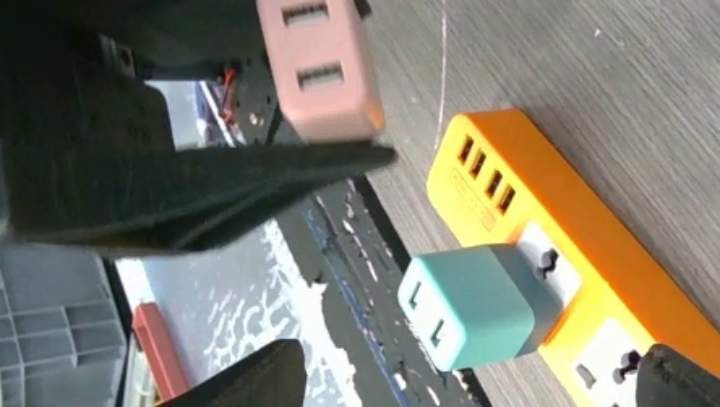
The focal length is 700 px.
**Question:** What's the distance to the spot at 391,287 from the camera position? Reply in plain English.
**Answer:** Roughly 41.7 centimetres.

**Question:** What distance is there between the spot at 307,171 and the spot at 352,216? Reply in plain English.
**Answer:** Somewhere around 23.0 centimetres.

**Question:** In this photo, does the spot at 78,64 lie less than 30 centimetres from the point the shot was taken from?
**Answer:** Yep

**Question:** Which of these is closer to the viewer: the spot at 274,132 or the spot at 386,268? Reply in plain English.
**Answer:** It's the spot at 386,268.

